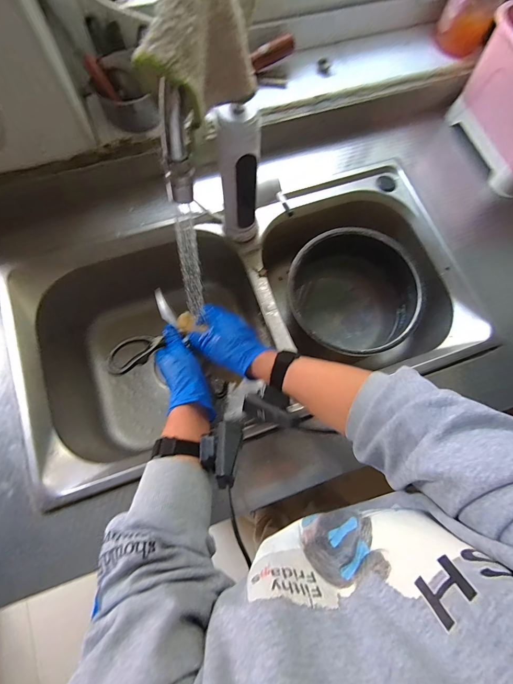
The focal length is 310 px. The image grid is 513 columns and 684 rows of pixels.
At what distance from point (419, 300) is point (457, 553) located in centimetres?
44.0

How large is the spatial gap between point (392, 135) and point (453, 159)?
0.632ft

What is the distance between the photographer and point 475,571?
16.9cm

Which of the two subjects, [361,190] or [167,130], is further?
[361,190]

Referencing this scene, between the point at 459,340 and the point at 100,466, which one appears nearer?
the point at 100,466

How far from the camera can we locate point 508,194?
22.80 inches

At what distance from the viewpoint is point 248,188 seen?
448 millimetres

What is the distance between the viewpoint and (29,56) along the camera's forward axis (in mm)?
394

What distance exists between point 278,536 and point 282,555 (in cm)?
3.0

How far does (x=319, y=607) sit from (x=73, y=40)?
2.418 ft

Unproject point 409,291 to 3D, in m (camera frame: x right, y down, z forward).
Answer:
(0.282, -0.092, 0.577)

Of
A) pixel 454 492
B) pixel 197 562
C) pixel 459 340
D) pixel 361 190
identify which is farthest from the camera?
pixel 361 190

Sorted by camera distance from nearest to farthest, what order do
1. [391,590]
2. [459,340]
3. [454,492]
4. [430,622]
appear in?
[430,622] → [391,590] → [454,492] → [459,340]

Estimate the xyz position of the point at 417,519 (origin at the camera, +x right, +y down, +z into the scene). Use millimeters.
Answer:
(128, 142, 243)

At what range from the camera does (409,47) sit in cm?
65.6

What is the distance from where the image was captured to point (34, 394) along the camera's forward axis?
1.528 ft

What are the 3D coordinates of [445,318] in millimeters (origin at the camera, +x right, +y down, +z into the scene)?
(338, -42, 560)

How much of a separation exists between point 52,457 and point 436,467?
1.587 ft

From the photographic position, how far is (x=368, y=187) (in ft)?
1.999

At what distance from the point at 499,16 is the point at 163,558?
889mm

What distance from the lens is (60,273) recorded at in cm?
55.0

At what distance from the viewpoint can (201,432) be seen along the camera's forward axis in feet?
1.215
